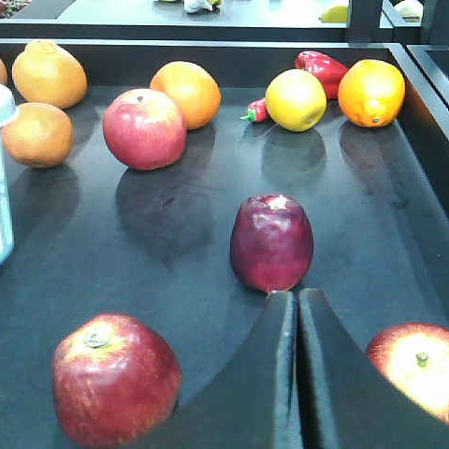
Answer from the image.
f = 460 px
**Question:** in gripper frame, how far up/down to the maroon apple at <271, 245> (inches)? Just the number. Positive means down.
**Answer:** 3.6

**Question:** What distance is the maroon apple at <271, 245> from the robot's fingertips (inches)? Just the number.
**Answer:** 10.1

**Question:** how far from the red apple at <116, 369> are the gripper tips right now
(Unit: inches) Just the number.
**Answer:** 7.6

